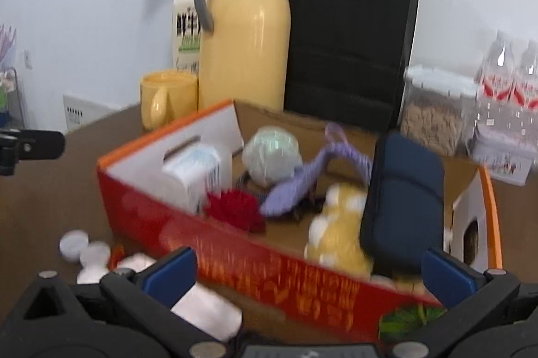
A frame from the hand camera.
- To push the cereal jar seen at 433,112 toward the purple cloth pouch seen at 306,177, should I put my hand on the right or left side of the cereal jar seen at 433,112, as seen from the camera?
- Right.
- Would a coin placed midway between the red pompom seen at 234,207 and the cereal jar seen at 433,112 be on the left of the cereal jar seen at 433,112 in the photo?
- Yes.
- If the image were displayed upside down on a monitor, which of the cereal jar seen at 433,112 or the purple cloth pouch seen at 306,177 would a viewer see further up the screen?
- The purple cloth pouch.
